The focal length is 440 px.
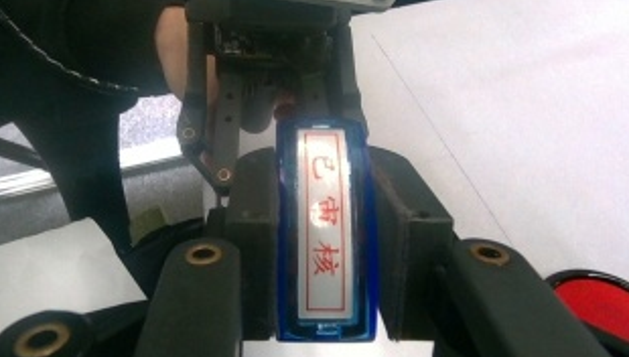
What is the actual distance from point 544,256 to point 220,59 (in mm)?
236

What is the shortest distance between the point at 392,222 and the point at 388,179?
0.037 ft

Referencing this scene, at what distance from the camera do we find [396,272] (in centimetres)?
8.1

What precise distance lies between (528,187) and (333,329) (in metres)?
0.288

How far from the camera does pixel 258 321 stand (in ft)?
0.261

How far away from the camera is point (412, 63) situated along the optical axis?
0.443 metres

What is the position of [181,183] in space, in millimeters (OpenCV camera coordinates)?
(-406, 15, 1320)

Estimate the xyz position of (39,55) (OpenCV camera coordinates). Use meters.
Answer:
(-0.177, -0.079, 0.267)

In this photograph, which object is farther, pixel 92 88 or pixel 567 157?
pixel 567 157

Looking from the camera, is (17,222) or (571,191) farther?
(17,222)

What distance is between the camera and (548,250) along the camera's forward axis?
294 millimetres

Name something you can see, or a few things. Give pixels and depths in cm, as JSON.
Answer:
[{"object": "blue-framed stamp", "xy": [323, 230], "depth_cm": 8.7}]

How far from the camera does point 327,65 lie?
0.192 m

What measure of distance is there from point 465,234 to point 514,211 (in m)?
0.040

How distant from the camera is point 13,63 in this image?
0.888ft

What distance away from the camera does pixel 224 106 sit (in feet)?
0.587

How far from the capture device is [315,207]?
88 mm
